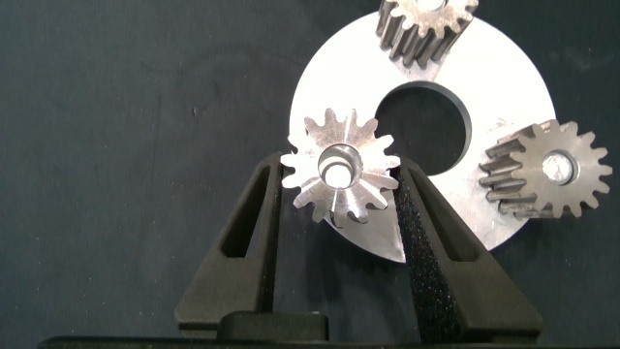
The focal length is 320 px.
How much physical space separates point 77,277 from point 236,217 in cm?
13.5

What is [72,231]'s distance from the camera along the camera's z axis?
0.168 metres

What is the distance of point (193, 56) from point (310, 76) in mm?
70

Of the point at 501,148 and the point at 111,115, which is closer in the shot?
the point at 501,148

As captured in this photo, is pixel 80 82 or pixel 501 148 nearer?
pixel 501 148

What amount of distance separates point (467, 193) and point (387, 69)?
79 mm

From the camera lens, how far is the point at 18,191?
0.171 meters

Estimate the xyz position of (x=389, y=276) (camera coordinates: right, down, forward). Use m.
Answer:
(0.042, 0.054, 0.165)

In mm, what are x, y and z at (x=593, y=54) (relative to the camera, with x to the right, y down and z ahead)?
(163, -69, 179)

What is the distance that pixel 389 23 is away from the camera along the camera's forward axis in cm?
14.8

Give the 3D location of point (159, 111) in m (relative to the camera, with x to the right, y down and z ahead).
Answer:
(-0.085, -0.036, 0.177)

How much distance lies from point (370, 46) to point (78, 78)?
0.168m

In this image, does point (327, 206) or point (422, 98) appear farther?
point (422, 98)

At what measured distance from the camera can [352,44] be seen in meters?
0.175

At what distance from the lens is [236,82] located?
179 mm

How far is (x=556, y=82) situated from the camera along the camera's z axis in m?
0.177

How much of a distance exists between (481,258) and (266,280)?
5.3 cm

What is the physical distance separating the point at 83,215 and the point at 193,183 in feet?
0.202

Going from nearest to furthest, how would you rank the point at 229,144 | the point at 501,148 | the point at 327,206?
1. the point at 327,206
2. the point at 501,148
3. the point at 229,144

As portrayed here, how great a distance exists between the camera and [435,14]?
138 millimetres

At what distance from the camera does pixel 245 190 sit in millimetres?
97

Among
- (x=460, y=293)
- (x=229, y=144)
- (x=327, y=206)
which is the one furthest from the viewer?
(x=229, y=144)

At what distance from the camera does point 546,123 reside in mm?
140
